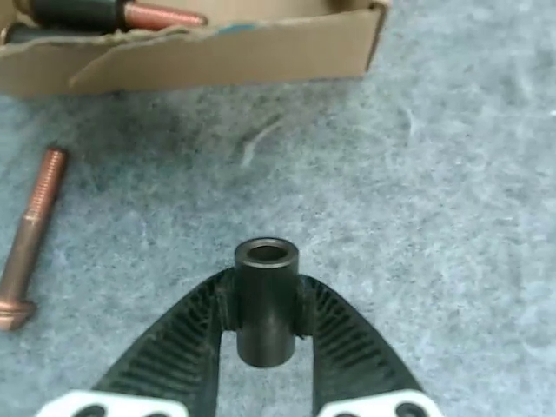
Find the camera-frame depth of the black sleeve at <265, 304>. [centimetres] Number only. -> 11.1
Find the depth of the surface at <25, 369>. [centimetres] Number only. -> 16.5
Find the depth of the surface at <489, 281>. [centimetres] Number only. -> 14.7
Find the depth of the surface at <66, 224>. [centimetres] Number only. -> 16.5
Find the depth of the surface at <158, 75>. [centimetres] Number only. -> 14.2
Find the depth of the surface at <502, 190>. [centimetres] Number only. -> 14.7
